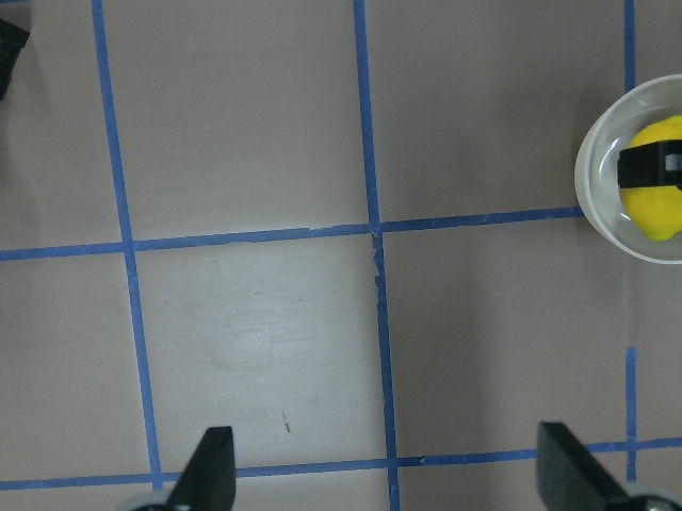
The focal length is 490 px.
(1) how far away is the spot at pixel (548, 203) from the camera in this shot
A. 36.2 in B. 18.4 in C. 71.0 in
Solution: B.
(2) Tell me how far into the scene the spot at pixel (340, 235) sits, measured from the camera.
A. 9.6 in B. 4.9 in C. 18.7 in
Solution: C.
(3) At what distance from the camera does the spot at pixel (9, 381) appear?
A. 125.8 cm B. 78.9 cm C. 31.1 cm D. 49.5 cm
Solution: D.
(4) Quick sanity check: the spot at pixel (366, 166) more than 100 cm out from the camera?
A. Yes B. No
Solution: B.
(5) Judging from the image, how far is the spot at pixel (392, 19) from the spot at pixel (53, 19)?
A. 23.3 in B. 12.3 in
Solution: B.
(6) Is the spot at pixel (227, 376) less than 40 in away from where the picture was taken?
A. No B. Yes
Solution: B.
